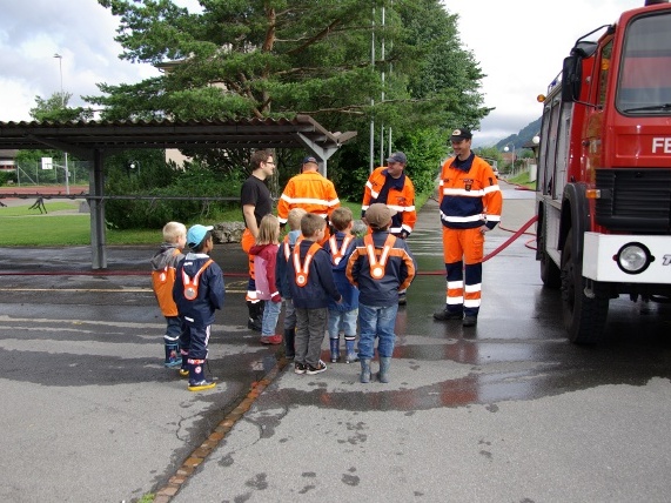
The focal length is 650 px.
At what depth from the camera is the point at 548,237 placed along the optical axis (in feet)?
27.2

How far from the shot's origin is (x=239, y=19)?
17801 millimetres

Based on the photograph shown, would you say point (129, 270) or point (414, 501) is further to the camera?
point (129, 270)

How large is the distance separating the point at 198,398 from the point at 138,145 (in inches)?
323

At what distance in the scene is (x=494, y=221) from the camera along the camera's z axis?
255 inches

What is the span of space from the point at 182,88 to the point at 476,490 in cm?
1586

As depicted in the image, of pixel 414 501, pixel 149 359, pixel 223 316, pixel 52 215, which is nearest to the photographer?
pixel 414 501

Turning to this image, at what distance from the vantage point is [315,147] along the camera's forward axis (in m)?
10.2

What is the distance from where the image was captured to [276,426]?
4190 mm

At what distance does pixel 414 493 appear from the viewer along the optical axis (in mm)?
3308

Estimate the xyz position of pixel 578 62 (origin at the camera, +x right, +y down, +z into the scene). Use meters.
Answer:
(2.02, -1.57, 5.41)

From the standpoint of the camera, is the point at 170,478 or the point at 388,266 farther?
the point at 388,266

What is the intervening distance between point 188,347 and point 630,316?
494cm

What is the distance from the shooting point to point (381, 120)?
18.2 m

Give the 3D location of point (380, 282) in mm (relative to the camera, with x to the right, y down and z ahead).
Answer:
(334, 233, 4857)

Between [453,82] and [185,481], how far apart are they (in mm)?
42090

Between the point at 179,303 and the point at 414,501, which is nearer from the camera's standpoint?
the point at 414,501

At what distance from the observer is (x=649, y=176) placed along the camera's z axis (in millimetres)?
4862

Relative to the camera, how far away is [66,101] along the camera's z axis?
7442 cm

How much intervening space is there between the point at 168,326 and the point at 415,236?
12.5 meters

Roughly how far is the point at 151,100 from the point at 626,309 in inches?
558

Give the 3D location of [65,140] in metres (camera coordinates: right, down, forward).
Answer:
(-4.60, -1.89, 11.05)

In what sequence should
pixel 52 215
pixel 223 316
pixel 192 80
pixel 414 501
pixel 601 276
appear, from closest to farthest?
pixel 414 501
pixel 601 276
pixel 223 316
pixel 192 80
pixel 52 215
